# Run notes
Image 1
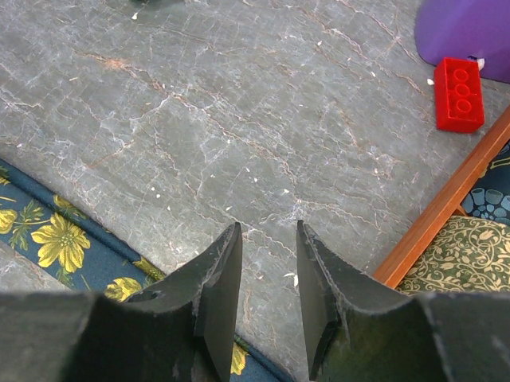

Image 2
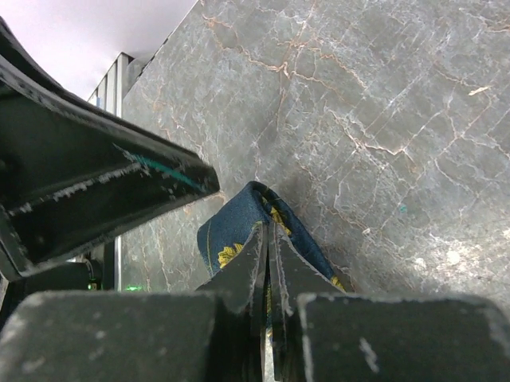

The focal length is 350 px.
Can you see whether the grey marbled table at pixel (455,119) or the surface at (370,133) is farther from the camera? The surface at (370,133).
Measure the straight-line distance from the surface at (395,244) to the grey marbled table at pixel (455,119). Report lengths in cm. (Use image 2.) 5.7 cm.
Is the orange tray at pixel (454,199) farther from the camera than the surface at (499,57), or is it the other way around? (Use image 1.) The surface at (499,57).
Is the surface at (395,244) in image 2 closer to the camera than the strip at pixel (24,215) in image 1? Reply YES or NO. YES.
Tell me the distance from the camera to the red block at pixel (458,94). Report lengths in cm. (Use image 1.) 28.4 cm.
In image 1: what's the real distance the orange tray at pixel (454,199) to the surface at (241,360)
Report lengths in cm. 17.8 cm.
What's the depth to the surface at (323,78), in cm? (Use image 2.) 19.4 cm.
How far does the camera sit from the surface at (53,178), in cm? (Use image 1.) 27.7 cm.
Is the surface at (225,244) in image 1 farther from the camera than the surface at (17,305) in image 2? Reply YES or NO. NO.
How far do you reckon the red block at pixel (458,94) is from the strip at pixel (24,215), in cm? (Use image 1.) 35.2 cm.
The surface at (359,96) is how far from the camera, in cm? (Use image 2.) 17.3 cm.
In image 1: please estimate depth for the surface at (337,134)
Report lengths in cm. 29.5 cm.
